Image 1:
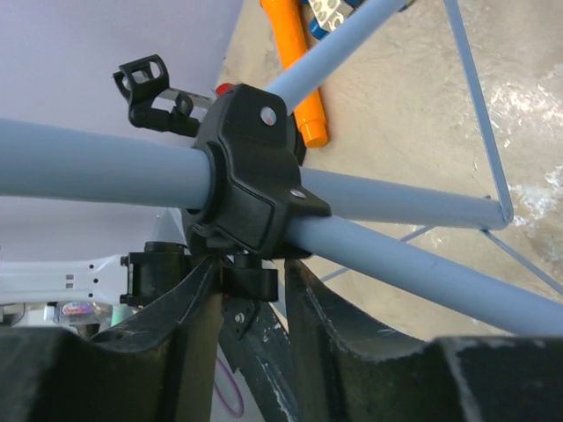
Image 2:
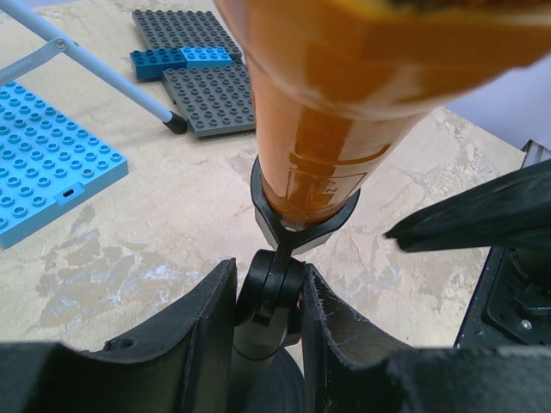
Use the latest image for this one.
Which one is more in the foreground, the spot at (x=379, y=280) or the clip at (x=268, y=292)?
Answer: clip at (x=268, y=292)
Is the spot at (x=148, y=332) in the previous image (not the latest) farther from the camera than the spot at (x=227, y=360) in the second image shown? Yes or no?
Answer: No
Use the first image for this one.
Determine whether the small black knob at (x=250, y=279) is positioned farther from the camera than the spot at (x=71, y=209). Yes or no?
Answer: No
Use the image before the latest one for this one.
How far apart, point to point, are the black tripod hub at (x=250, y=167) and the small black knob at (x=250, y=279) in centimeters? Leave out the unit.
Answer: 3.5
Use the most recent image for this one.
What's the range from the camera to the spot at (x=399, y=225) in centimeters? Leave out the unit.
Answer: 7.9
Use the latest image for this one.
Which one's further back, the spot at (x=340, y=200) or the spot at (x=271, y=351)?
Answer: spot at (x=271, y=351)
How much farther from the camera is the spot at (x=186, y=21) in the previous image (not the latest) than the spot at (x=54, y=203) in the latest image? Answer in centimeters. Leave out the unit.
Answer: 29.5
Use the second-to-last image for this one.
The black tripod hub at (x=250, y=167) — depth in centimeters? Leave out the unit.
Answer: 10.9
